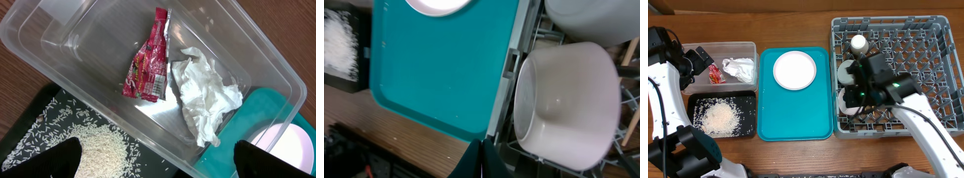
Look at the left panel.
Is the red wrapper at (147, 69) out past 0.11 m from the camera?
=> yes
At what distance from the camera does the white napkin at (205, 101) appear in m?
=> 0.258 m
I need the actual distance from the red wrapper at (147, 69) to point (11, 69), not the on-screen one. I need it in m.
=> 0.194 m
Which has the lower depth value, point (180, 142) or point (287, 91)?
=> point (287, 91)
Taking depth into account, what's the distance between point (154, 87) and the white napkin at (205, 101) in m?
=> 0.085 m
Where along the depth axis is point (11, 69), counting from the camera in m?
=> 0.227 m
I want to know how far point (154, 87) is from the camera. I need it in m.
=> 0.253 m
How far off is point (31, 138) from whoever took this picture in m?
=> 0.241 m
